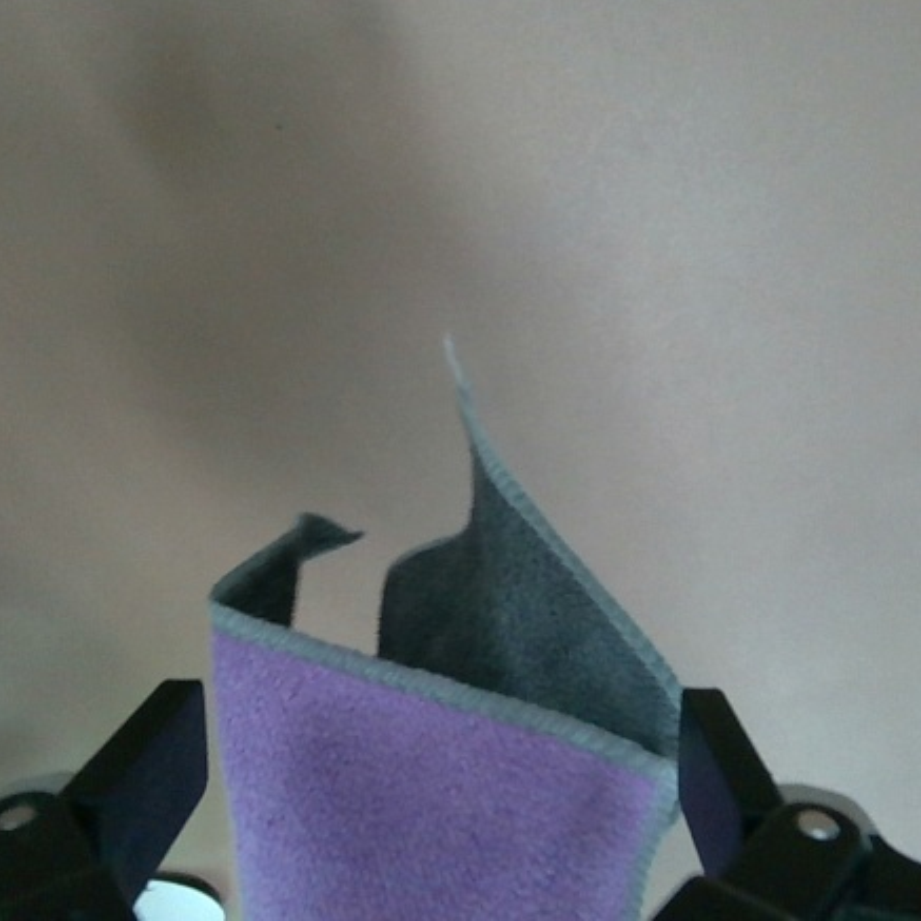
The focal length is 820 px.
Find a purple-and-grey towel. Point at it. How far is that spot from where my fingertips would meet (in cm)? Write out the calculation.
Where the fingertips would meet: pixel (444, 732), depth ≈ 16.4 cm
Purple-and-grey towel: pixel (477, 772), depth ≈ 17.4 cm
Forward = object depth - fingertip depth = 17.4 - 16.4 = 1.0 cm
Right of the fingertips ≈ 0.6 cm
Down from the fingertips ≈ 1.2 cm
Straight-line distance = √(forward² + right² + down²) = √(1.0² + 0.6² + 1.2²) = 1.7 cm
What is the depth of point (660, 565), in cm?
56.6
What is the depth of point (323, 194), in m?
0.409
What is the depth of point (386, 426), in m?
0.489
